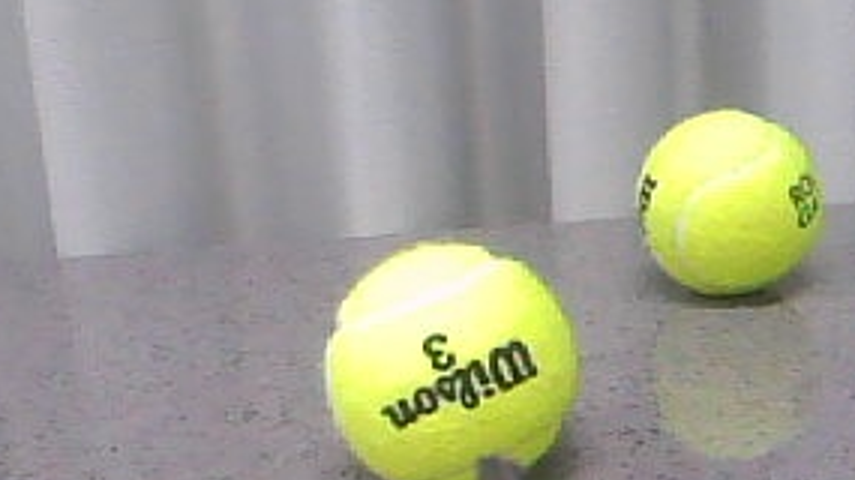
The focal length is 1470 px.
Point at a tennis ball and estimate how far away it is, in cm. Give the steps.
Location: (454, 346)
Edge pixels: (335, 419), (562, 311)
Size in pixels = sqrt((562 - 335)**2 + (419 - 311)**2) = 251 px
Real size ~ 6.7 cm
Distance = focal length * real size / size in pixels = 1470 * 6.7 / 251 = 39.2 cm
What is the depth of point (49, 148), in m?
0.664
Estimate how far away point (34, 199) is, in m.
0.687
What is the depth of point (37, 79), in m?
0.654
